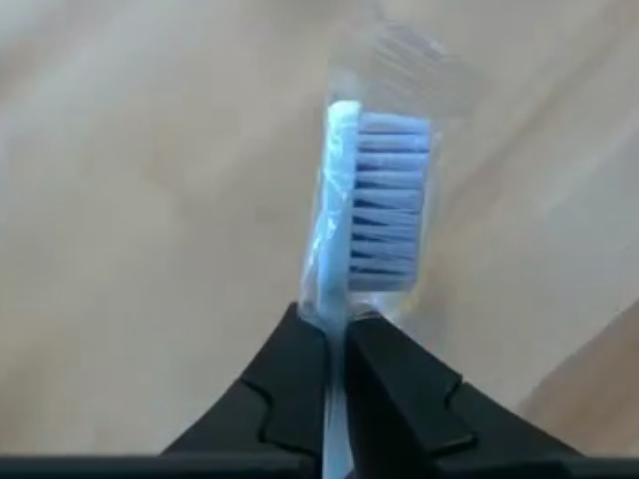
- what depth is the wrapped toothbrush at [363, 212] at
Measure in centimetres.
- That's 9.8 centimetres.
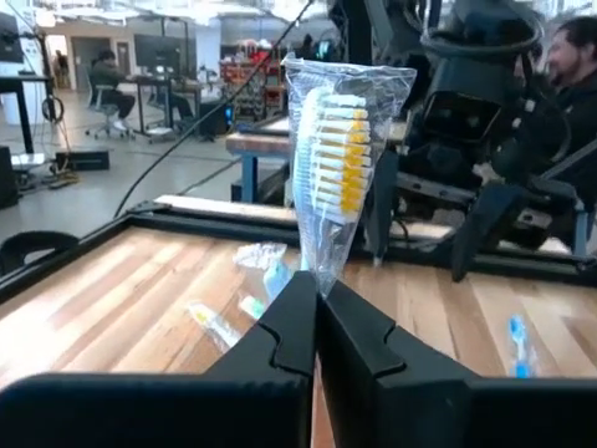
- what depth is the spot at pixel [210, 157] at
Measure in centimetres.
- That's 470.4 centimetres.
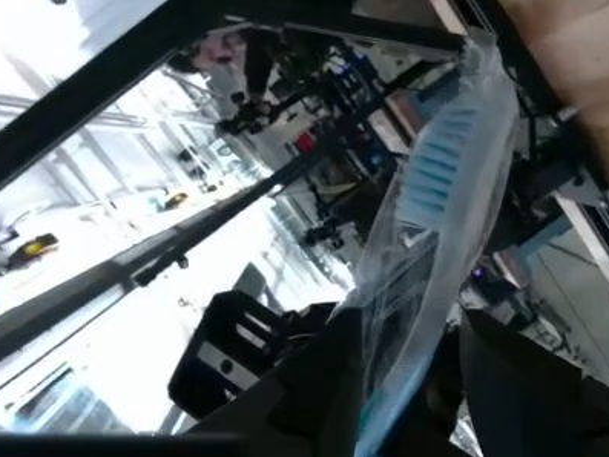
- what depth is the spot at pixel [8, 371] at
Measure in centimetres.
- That's 225.4 centimetres.
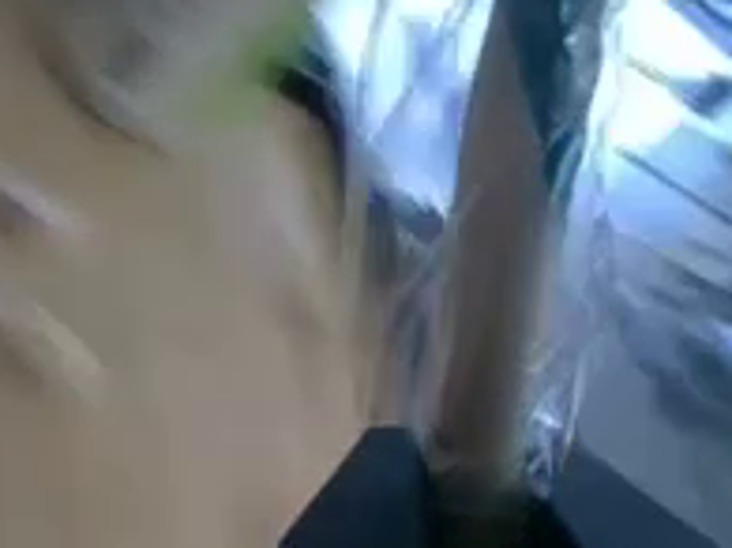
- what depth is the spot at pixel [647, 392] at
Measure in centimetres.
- That's 356.7 centimetres.
